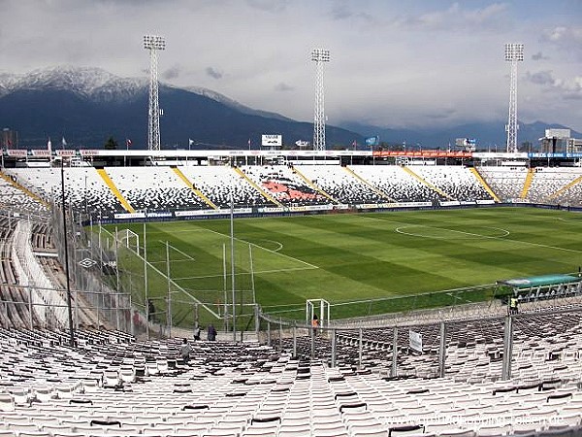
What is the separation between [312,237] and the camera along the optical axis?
54.0m

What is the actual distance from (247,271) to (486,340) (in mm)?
21698

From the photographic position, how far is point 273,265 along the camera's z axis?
1591 inches

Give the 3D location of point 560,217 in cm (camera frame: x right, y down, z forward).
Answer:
(3303, -18, 7175)

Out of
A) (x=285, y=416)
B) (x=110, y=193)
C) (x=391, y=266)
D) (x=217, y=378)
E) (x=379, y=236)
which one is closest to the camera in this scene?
(x=285, y=416)

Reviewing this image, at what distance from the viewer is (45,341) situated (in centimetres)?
1888

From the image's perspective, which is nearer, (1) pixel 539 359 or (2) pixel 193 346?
(1) pixel 539 359

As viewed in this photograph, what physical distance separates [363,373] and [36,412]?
7.57 m

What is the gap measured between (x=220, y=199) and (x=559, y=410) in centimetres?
7116

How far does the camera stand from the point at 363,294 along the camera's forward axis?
105 ft

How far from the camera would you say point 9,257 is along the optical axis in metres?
30.3

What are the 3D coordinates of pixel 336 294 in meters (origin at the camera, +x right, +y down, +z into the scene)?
(2.48, 4.18, 32.12)

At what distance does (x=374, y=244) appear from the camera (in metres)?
49.9

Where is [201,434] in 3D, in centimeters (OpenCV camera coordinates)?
(-105, 253, 684)

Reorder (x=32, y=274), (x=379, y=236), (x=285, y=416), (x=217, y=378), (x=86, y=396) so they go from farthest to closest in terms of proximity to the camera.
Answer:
(x=379, y=236) > (x=32, y=274) > (x=217, y=378) > (x=86, y=396) > (x=285, y=416)

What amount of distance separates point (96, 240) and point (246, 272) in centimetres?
946

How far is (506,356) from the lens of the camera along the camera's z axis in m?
10.4

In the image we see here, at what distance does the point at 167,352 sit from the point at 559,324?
1350 cm

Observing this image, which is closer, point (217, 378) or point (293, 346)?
point (217, 378)

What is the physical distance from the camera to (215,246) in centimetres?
4853

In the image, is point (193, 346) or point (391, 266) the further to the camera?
point (391, 266)

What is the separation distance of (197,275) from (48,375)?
24157mm

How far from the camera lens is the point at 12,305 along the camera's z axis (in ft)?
76.5
